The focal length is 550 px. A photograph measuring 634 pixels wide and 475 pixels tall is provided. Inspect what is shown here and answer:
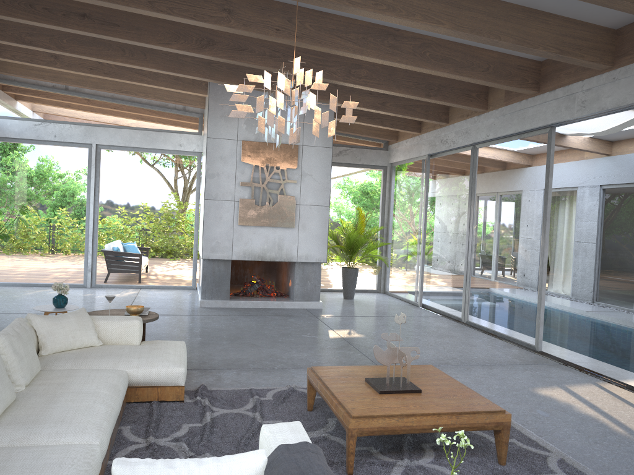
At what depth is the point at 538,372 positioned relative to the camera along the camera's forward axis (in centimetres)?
574

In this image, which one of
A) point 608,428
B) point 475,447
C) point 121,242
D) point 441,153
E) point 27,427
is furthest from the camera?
point 121,242

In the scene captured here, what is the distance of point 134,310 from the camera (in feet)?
17.4

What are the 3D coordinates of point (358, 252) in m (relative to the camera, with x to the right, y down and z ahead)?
(0.77, 0.27, 10.26)

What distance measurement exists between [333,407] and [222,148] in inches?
236

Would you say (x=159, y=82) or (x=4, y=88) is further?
(x=4, y=88)

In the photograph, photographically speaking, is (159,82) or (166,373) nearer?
(166,373)

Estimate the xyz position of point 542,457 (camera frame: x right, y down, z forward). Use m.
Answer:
(1.46, 1.42, 3.55)

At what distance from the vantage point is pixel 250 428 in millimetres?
3765

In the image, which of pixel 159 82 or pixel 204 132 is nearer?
pixel 159 82

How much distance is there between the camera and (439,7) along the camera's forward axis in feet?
16.4

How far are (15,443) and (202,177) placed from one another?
7.79 m

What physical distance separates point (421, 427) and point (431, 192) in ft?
22.8

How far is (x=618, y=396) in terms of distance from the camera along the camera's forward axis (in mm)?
4996

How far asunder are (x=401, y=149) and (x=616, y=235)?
4685 millimetres

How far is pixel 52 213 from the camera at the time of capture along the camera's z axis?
10.1 meters

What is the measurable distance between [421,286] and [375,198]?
2.49m

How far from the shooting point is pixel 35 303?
832 cm

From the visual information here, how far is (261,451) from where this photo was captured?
186 centimetres

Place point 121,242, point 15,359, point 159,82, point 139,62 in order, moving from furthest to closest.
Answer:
1. point 121,242
2. point 159,82
3. point 139,62
4. point 15,359

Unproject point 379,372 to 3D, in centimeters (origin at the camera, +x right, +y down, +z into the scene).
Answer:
(47, 101, 413)

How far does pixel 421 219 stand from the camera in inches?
391

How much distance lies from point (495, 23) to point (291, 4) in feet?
7.00
